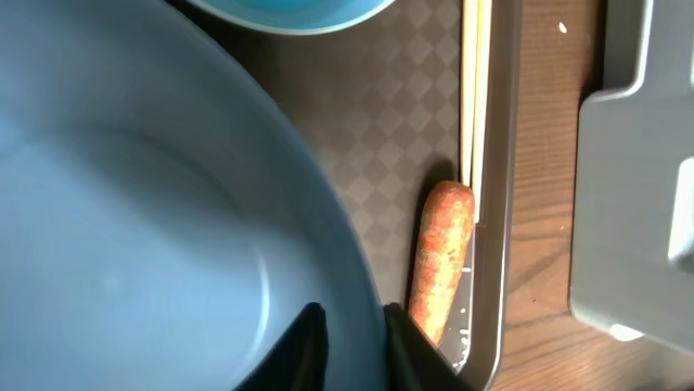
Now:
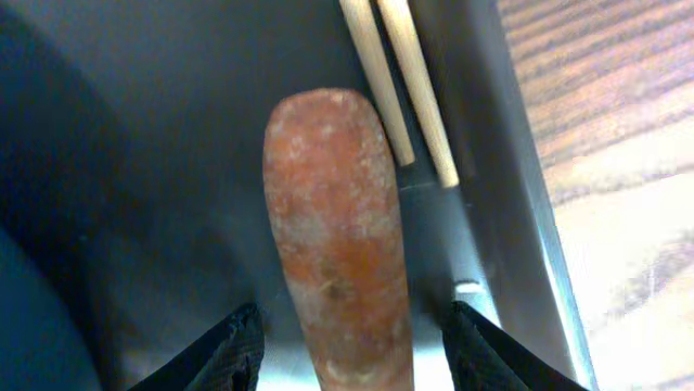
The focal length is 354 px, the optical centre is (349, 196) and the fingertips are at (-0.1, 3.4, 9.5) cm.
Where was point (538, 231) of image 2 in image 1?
[502, 269]
